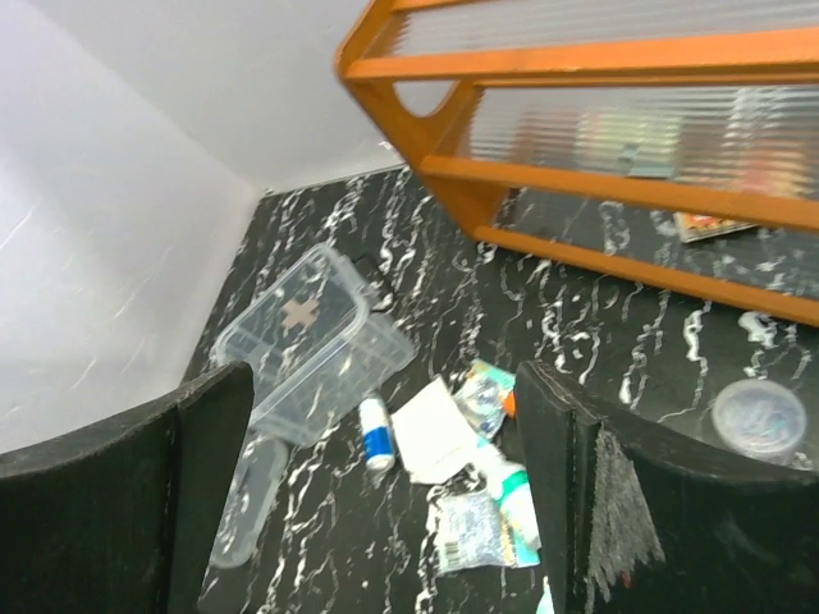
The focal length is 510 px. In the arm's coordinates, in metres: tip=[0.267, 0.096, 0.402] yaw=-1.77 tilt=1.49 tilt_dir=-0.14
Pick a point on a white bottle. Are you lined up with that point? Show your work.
White bottle: at (507, 480)
Spot straight below the gripper: (641, 543)
Error right in the image ≈ -0.096 m
Error up in the image ≈ 0.059 m
Image right, in the arm's axes = (cos(yaw), sin(yaw)) = (cos(-1.77), sin(-1.77)) = (-0.198, -0.980)
Image up, in the arm's axes = (-sin(yaw), cos(yaw)) = (0.980, -0.198)
Move = error right × image right + error up × image up = -0.096 × (-0.198, -0.980) + 0.059 × (0.980, -0.198) = (0.077, 0.082) m
Goal = tip + move = (0.267, 0.096) + (0.077, 0.082) = (0.344, 0.178) m
Distance to move = √(0.077² + 0.082²) = 0.112 m
Lined up (within 0.02 m)? 0.112 ≥ 0.02, so no
